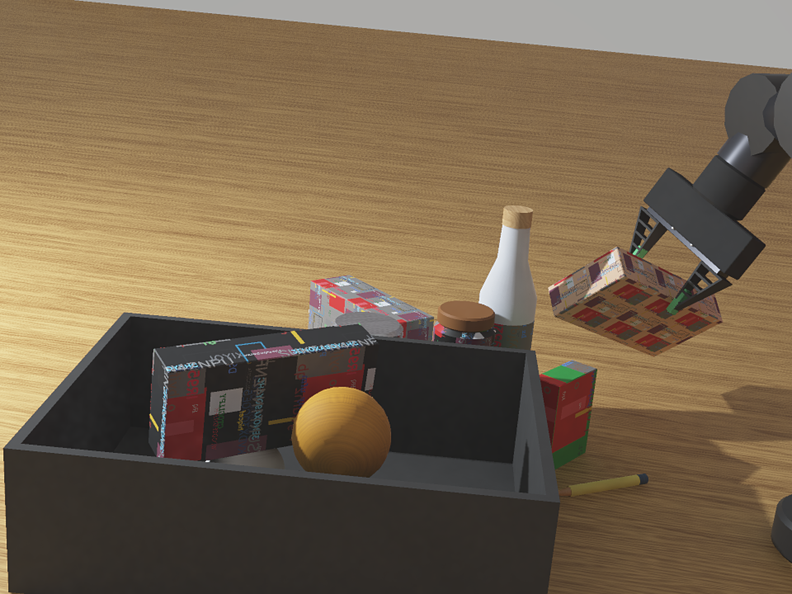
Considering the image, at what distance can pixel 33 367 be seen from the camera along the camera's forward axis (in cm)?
124.5

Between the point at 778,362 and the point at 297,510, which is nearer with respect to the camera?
the point at 297,510

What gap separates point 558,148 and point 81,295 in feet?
5.168

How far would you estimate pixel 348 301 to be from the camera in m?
1.266

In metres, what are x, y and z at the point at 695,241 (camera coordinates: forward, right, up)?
(1.174, 0.313, 0.058)

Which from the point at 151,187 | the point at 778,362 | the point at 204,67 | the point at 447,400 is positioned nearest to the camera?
the point at 447,400

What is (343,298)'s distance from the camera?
1.273 m

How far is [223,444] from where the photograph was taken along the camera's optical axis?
921mm

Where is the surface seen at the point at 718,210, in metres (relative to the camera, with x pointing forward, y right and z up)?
(1.162, 0.334, 0.089)

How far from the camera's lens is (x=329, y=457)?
86.2 centimetres

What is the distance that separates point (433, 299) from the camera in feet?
5.188

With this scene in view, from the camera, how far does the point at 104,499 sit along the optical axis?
0.814 m

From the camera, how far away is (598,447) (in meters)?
1.162

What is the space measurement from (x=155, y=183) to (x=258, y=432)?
1.259 m

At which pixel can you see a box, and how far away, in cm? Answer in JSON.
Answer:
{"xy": [250, 388], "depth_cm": 90.7}

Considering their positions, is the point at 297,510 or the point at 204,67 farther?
the point at 204,67

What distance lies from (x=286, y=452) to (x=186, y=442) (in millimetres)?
201

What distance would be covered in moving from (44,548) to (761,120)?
77.7cm
